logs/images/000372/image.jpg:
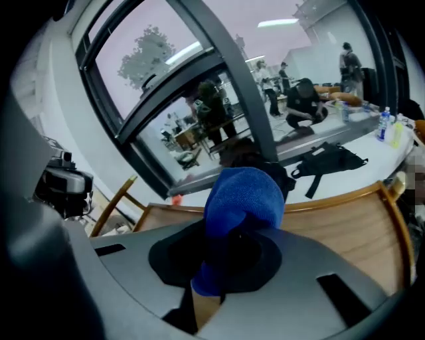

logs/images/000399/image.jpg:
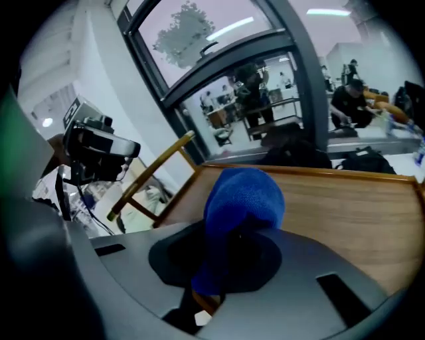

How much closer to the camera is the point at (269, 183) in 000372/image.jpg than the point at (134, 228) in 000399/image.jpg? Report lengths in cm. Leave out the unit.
45.1
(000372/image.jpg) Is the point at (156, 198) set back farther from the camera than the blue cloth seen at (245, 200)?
Yes
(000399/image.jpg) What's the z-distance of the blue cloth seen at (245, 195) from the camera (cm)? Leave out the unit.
8.0
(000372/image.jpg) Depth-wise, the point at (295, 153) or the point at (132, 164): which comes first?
point at (295, 153)
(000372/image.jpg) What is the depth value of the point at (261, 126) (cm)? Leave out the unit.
40.3
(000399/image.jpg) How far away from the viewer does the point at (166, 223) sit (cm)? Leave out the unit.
25.7
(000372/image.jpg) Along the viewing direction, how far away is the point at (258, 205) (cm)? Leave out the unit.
7.2
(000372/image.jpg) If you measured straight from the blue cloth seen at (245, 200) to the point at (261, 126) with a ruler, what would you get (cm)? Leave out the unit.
43.1
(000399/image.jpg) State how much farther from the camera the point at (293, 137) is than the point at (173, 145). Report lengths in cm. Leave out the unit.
11.2
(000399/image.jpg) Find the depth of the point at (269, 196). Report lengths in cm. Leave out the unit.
7.9
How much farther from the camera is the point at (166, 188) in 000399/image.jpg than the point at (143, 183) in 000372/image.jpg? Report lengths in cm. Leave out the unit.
31.5
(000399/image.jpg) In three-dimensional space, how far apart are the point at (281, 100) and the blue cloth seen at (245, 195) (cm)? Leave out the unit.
69.7
